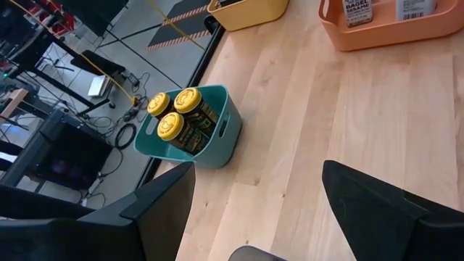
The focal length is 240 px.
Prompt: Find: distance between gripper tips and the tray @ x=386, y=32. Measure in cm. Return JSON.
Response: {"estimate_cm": 37.4}

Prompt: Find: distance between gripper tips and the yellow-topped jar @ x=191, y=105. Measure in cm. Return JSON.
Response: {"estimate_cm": 30.1}

